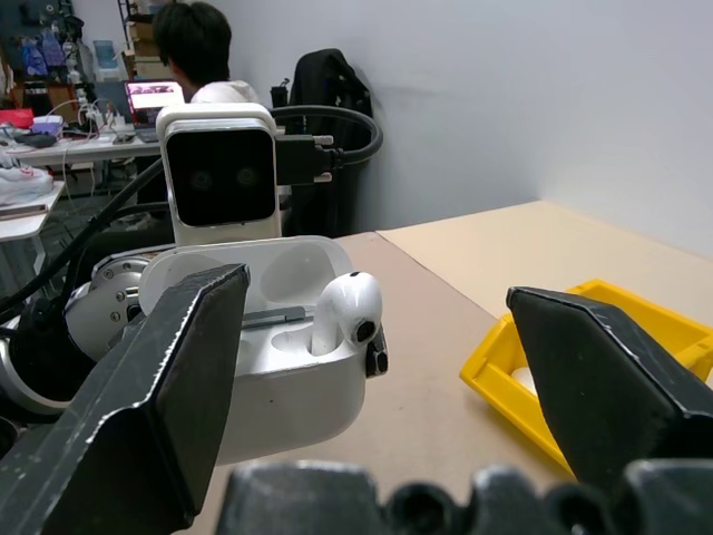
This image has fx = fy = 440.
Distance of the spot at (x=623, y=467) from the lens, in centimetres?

6.5 cm

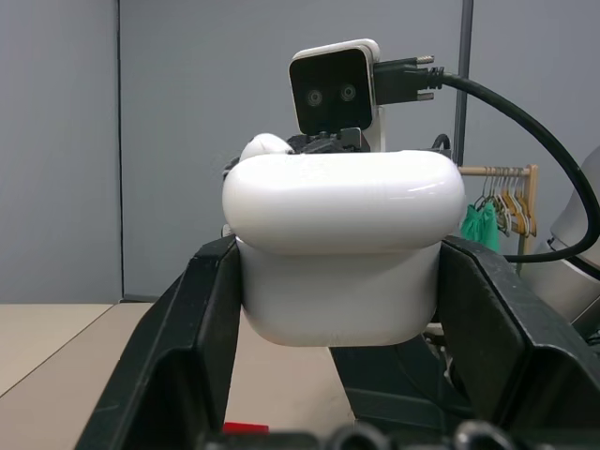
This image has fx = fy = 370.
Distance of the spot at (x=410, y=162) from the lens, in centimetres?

7.8 cm

